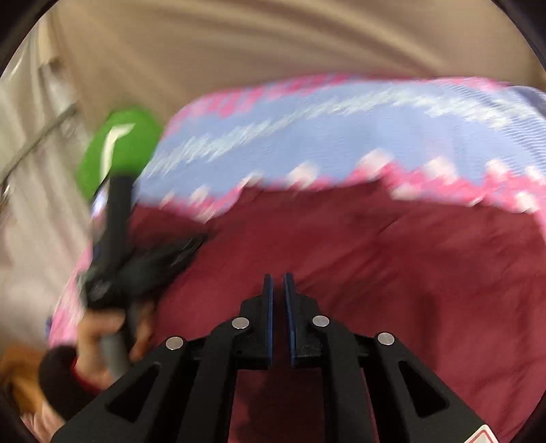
1. Please tell me the depth of the surface at (x=176, y=111) as seen from the camera.
49.8 centimetres.
2. Please tell me the depth of the surface at (x=296, y=320) as seen from the camera.
8.2 centimetres.
3. Please tell me the depth of the surface at (x=360, y=75) as seen from the camera.
32.2 centimetres.
4. Please tell me the depth of the surface at (x=148, y=334) as seen from the camera.
15.0 centimetres.
5. Please tell me the depth of the surface at (x=215, y=53) as seen from the camera.
32.4 centimetres.
